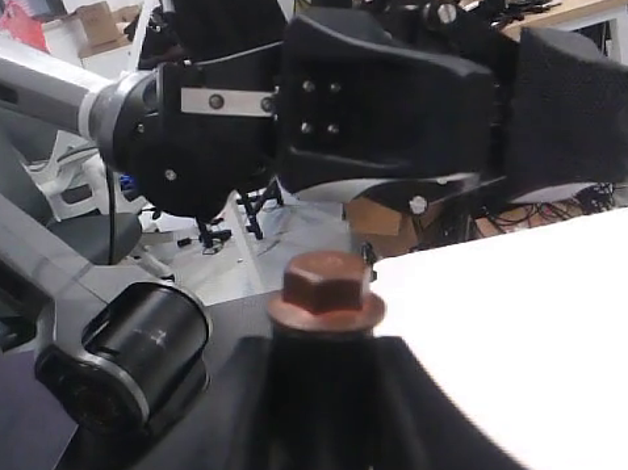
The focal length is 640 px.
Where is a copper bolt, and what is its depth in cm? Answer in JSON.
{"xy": [325, 297], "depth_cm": 10.4}
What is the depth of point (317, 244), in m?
2.57
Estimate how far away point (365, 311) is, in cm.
10.6
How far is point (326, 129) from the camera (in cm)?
18.4
